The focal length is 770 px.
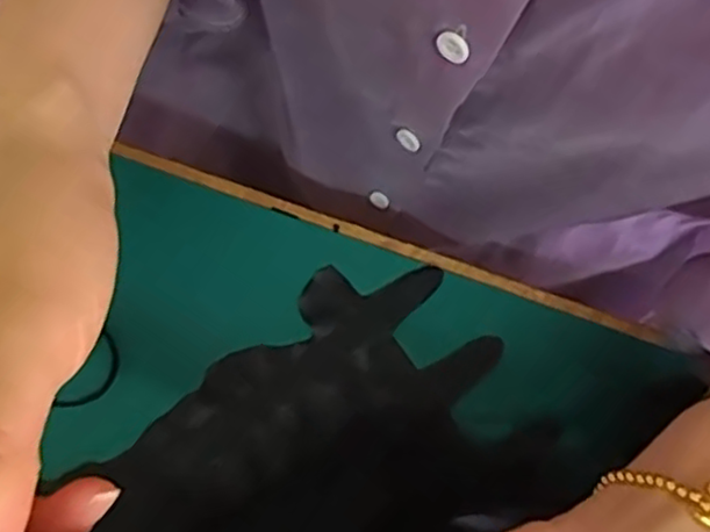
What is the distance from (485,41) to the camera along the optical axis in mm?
240

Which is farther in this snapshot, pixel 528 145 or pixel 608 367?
pixel 608 367

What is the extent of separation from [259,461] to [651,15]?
21.6cm

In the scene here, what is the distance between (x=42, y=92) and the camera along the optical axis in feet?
0.635

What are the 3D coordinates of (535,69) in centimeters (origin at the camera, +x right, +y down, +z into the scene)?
(5.5, -6.1, 24.2)

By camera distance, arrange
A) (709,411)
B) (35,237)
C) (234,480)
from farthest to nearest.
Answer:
(234,480) > (709,411) > (35,237)

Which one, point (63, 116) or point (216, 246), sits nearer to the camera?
point (63, 116)

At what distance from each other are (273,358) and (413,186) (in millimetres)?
114

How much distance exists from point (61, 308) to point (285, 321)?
20.5cm

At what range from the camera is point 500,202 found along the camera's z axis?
0.341m

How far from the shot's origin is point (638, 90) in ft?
0.759

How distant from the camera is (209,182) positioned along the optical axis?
1.113 ft

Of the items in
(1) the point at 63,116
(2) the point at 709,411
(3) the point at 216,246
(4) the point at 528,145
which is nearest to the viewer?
(1) the point at 63,116

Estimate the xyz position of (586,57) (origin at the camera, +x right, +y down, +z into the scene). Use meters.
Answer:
(0.066, -0.060, 0.227)

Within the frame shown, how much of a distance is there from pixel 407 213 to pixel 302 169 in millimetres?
61

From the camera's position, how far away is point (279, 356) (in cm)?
32.8

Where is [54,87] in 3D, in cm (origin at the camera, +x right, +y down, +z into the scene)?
(-8.0, -4.7, 19.6)

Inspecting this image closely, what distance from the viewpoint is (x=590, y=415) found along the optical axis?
1.097 feet

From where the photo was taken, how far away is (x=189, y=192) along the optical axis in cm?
35.2

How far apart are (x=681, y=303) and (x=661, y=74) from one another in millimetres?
95

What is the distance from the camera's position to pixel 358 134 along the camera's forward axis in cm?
36.8

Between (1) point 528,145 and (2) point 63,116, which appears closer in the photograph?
(2) point 63,116
